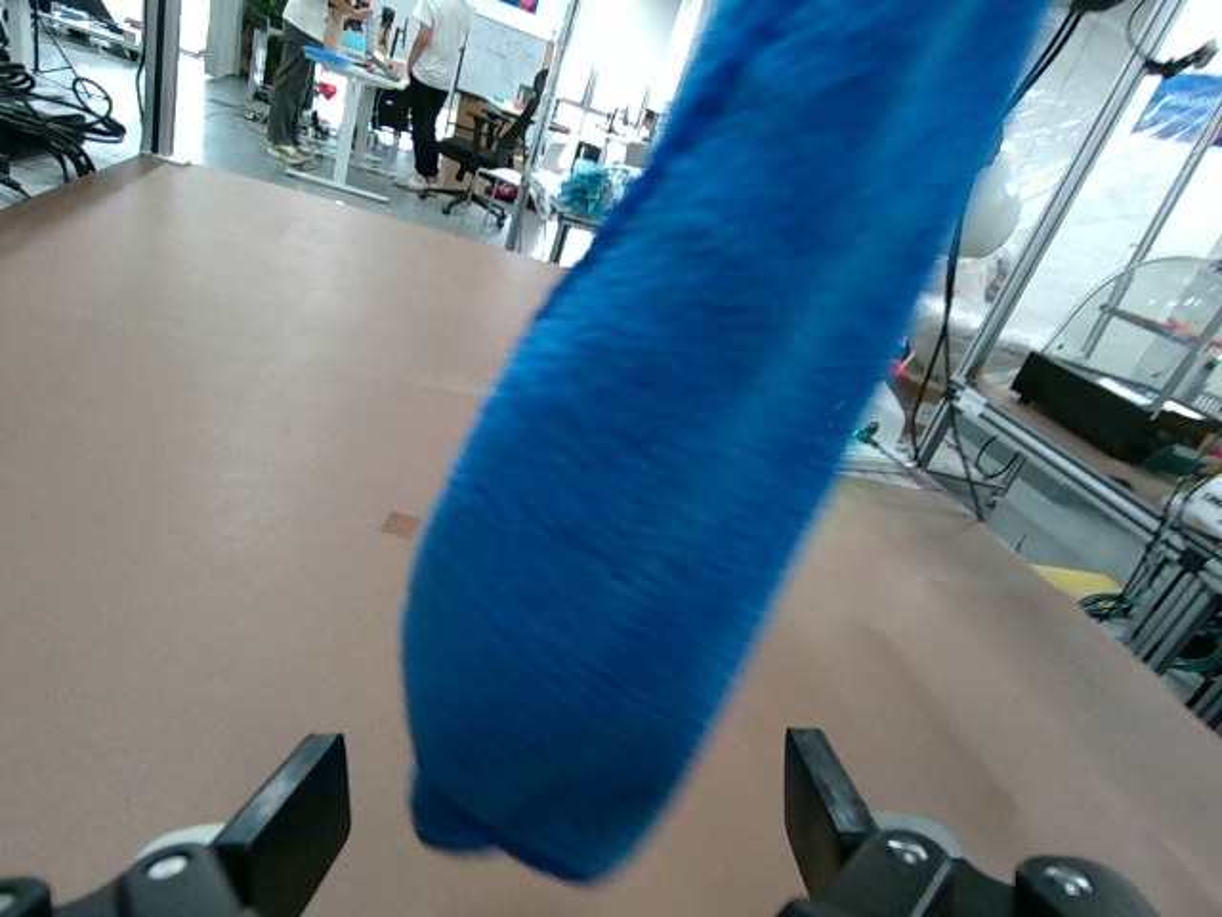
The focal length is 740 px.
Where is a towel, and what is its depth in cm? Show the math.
Pixel: (671, 480)
Opposite edges: (532, 321), (835, 472)
Span in pixels = √((835 - 532)² + (472 - 321)²) = 339 px
Actual span ≈ 6.0 cm
Depth = focal length × actual span / span in pixels = 740 × 6.0 / 339 = 13.1 cm
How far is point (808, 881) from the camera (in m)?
0.13
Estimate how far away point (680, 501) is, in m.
0.12
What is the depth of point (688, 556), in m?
0.12
